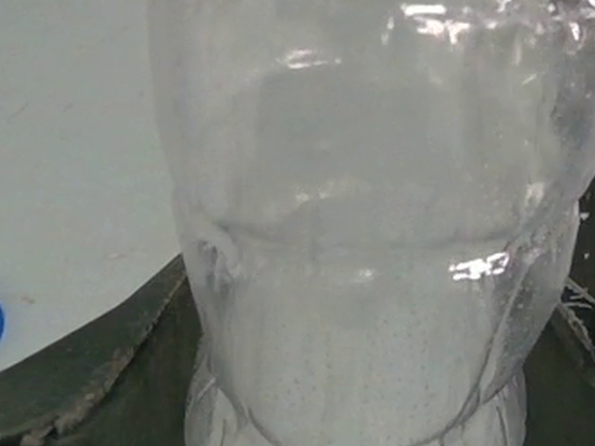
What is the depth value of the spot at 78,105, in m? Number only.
0.358
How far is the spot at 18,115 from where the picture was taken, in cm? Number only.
35.6
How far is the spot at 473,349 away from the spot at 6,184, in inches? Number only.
11.8
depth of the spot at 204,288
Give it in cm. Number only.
12.2
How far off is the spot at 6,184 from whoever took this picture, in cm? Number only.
34.8
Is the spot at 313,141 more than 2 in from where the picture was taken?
Yes
